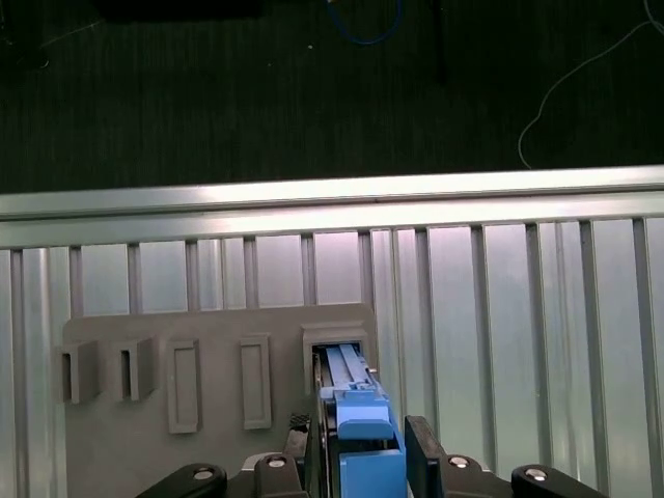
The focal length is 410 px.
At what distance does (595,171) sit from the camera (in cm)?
29.1

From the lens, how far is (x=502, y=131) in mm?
1142

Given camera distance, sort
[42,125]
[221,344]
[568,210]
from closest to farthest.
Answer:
[221,344]
[568,210]
[42,125]

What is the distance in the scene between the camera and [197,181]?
110.3 cm

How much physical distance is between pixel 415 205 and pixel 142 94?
1069mm

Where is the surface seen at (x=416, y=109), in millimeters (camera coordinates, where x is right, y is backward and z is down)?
(233, -1131, -400)

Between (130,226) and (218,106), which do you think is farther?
(218,106)

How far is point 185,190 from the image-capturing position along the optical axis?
0.28m

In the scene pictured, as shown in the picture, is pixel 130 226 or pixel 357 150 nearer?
pixel 130 226

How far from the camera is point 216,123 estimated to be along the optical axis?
43.58 inches

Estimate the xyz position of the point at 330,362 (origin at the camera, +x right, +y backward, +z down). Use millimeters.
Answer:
(-1, -209, 55)

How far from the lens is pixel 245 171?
1108 mm

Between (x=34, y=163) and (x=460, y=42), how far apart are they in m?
1.21

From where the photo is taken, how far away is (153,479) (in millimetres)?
267

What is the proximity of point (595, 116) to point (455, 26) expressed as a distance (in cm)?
47.2

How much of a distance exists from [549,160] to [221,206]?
112.9 centimetres

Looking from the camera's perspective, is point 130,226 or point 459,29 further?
point 459,29

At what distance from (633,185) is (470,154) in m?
0.89

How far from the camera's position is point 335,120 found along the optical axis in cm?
112.1

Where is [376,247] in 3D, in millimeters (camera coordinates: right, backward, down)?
(30, -286, -5)

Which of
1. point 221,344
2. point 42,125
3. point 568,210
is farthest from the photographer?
point 42,125

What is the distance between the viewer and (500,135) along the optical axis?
114.1cm

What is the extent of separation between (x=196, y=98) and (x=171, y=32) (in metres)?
0.19
